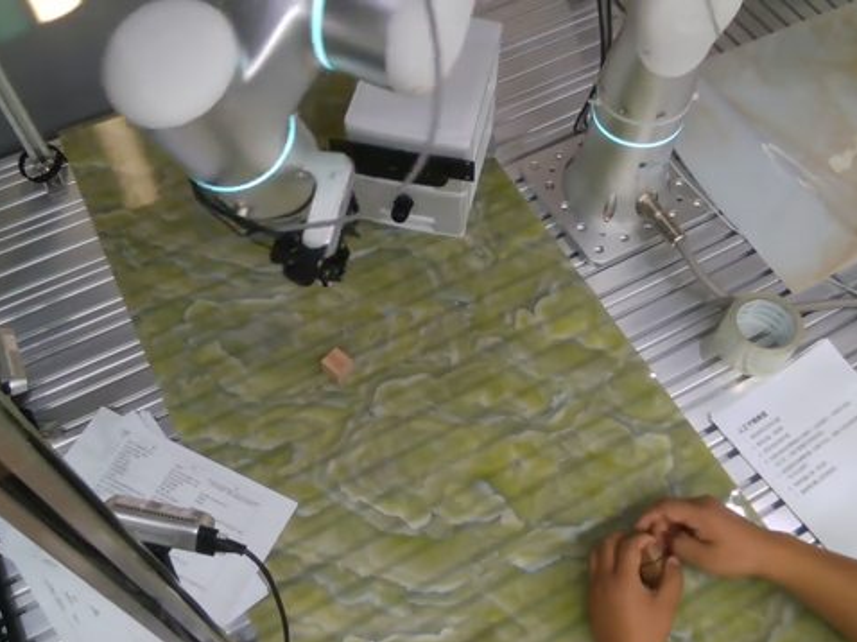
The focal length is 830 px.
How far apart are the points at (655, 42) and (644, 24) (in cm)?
3.0
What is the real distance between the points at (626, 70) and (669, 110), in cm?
8.3
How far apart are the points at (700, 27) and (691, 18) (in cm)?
2.0
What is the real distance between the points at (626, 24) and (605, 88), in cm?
10.5
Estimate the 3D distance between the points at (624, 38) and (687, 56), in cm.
7.9
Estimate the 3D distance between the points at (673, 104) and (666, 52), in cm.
9.7
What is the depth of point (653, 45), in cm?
96.4
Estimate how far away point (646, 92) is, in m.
1.033
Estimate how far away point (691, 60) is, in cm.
99.2
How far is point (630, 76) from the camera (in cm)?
102.6
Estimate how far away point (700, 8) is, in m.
0.919
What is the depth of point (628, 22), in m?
0.982
